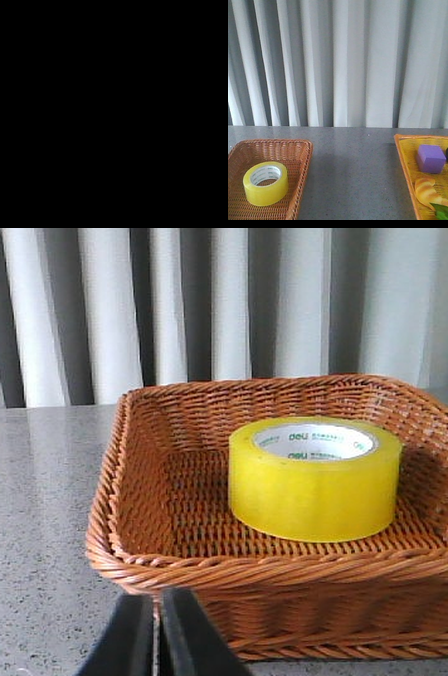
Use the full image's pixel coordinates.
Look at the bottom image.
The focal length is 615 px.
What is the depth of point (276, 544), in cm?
39.0
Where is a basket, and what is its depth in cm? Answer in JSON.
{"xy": [293, 566], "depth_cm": 25.1}
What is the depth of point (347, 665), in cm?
29.3
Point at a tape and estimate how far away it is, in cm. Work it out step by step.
Position in the image: (315, 477)
Edges: (228, 476), (397, 483)
Size in pixels = sqrt((397 - 228)^2 + (483 - 476)^2) = 169 px
True size ≈ 10.8 cm
Distance = focal length * true size / size in pixels = 615 * 10.8 / 169 = 39.3 cm
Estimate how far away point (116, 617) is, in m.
0.103
